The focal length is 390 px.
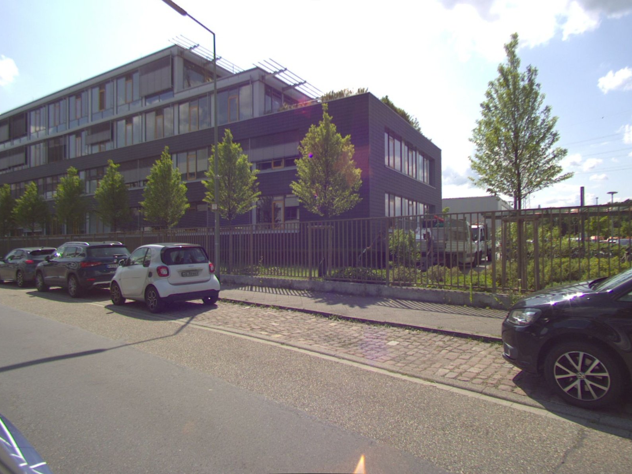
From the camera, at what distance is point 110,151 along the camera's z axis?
3469 cm

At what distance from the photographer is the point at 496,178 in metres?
9.21

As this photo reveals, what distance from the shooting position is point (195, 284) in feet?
30.7

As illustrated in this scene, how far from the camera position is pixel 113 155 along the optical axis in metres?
34.2

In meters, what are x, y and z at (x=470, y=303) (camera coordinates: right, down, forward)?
(3.18, 1.33, 8.10)

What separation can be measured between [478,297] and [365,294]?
2.74m

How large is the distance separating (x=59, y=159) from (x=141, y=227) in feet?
50.0

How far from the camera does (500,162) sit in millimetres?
9256

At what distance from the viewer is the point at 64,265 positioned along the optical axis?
38.9 ft

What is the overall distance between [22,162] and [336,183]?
46.1m

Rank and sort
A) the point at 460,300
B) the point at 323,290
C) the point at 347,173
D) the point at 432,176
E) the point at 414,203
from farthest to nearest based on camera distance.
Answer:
the point at 432,176 → the point at 414,203 → the point at 347,173 → the point at 323,290 → the point at 460,300

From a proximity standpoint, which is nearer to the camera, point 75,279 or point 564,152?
point 564,152

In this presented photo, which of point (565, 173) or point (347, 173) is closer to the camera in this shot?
point (565, 173)

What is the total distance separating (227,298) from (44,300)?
5.44 m

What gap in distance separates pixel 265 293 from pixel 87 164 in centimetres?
3276

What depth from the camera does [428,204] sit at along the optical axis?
3168 centimetres

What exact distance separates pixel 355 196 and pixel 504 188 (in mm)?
4868

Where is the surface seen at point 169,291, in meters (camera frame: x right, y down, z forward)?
(-3.24, 1.17, 8.75)

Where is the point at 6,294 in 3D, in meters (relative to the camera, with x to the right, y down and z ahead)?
(-10.25, 1.85, 13.12)

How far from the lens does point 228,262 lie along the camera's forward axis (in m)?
13.5

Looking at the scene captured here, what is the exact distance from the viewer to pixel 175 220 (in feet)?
62.7

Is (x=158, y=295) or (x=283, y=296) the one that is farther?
(x=283, y=296)

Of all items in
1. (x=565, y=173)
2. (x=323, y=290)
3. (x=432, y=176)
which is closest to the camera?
(x=565, y=173)
